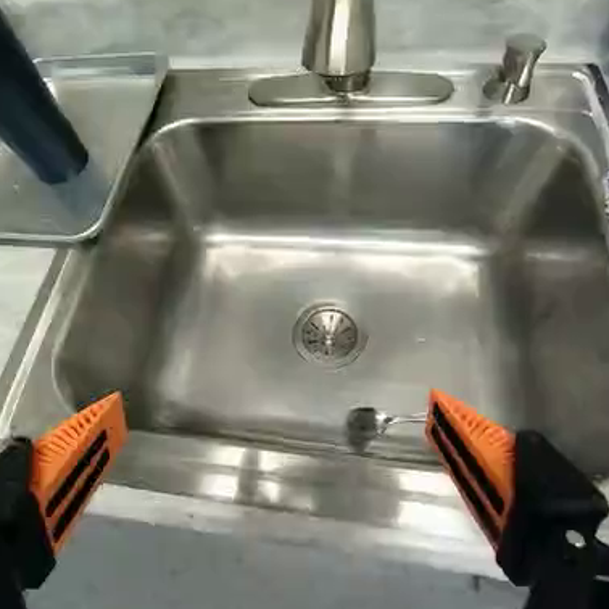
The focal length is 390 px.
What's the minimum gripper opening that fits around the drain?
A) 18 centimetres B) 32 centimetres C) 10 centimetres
C
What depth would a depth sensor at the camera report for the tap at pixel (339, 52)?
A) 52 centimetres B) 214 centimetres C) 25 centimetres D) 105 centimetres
C
